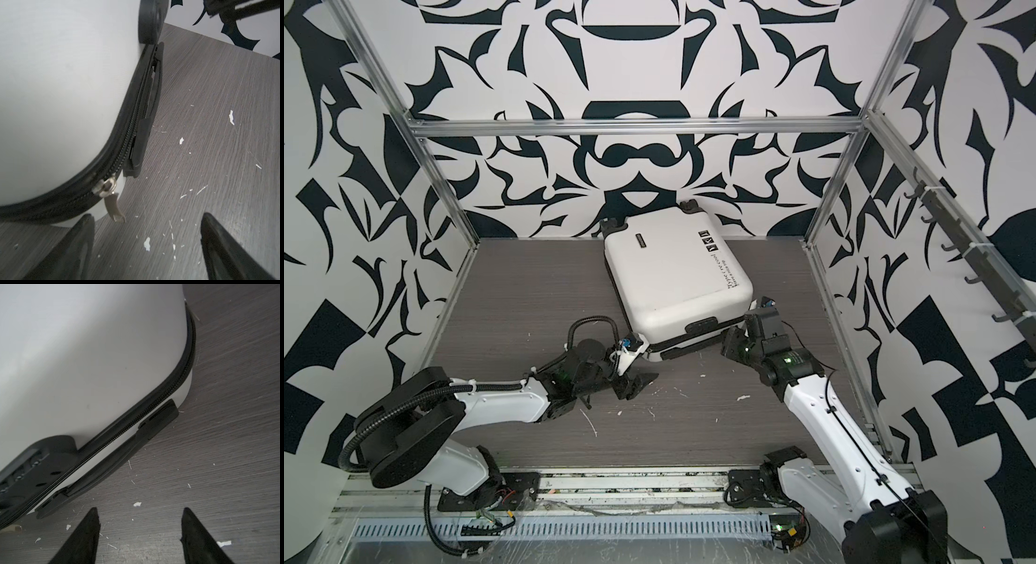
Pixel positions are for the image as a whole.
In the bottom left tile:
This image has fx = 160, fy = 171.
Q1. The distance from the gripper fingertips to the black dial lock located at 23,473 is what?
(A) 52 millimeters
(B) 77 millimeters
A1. B

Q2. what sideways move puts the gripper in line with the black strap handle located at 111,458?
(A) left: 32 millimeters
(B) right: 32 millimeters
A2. A

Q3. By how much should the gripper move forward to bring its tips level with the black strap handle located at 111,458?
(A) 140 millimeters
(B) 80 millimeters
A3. B

